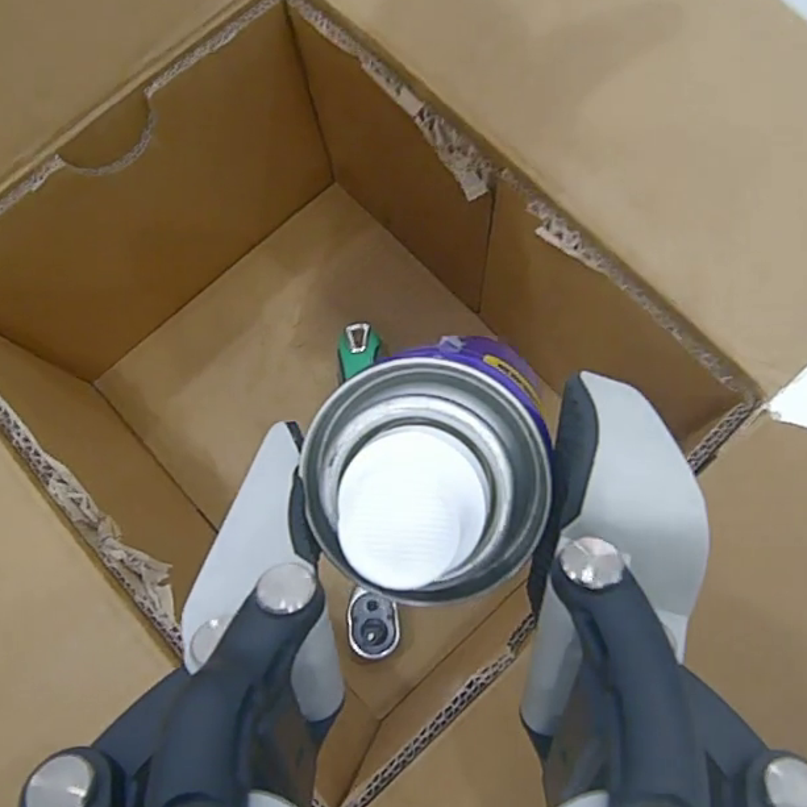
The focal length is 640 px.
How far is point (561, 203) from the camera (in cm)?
26.8
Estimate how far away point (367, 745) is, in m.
0.32
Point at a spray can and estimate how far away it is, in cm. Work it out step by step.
Pixel: (427, 458)
Edges: (306, 499), (549, 448)
Apparent size = sqrt((549 - 306)**2 + (499 - 448)**2) = 248 px
Physical size ~ 4.1 cm
Depth = focal length * physical size / apparent size = 640 * 4.1 / 248 = 10.6 cm
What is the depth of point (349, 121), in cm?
36.2
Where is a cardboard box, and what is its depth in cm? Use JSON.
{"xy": [11, 44], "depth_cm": 25.9}
